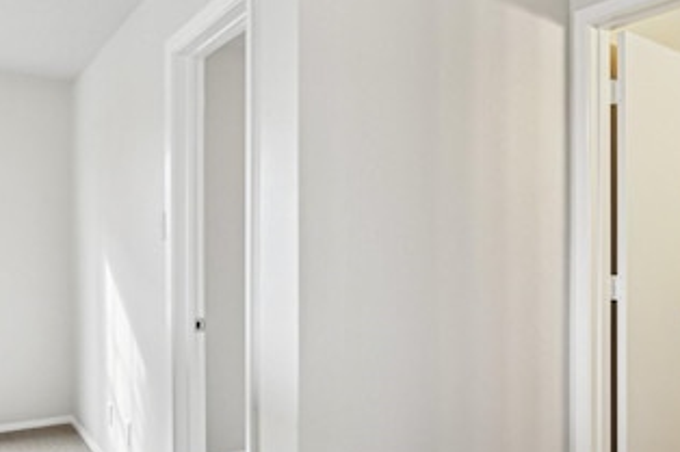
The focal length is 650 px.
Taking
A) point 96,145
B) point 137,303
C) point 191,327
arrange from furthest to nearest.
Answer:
point 96,145, point 137,303, point 191,327

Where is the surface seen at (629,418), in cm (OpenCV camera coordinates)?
(114, 76, 238)

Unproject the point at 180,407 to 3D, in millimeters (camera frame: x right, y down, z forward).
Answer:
(-647, 767, 2813)

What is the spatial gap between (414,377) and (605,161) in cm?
112

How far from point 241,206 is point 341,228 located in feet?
7.04

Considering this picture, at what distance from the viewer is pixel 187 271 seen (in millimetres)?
2800

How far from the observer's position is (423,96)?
6.74 feet

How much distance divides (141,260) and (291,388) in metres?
1.67

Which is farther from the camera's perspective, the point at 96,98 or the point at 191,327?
the point at 96,98

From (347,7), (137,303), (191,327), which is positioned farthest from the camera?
(137,303)

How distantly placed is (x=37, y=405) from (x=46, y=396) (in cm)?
8

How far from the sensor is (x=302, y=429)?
1.83 meters

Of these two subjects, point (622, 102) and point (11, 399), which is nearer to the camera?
point (622, 102)

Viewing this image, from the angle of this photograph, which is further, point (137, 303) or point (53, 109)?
point (53, 109)

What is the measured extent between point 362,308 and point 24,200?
148 inches

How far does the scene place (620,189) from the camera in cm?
240

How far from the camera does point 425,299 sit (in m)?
2.04

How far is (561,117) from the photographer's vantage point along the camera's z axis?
7.80 feet

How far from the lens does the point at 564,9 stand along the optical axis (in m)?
2.41

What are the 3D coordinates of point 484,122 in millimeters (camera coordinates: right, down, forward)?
(499, -353, 2174)

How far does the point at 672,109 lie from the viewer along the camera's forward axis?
2583mm

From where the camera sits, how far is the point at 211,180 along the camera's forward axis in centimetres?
394

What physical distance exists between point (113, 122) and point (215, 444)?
6.40 ft
